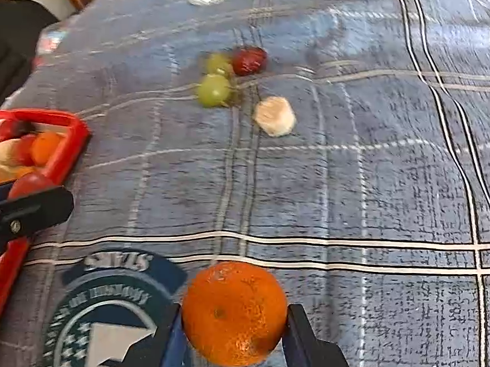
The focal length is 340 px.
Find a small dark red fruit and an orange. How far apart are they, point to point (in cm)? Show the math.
Small dark red fruit: pixel (249, 59), depth ≈ 26.4 cm
Orange: pixel (233, 303), depth ≈ 10.4 cm
Difference across the image ≈ 16.4 cm
Depth difference = 26.4 - 10.4 = 16.0 cm
Distance = sqrt(difference across the image^2 + depth difference^2) = sqrt(16.4^2 + 16.0^2) = 22.9 cm
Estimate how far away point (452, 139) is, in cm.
18.8
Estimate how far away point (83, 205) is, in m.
0.26
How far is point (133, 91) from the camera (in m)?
0.31
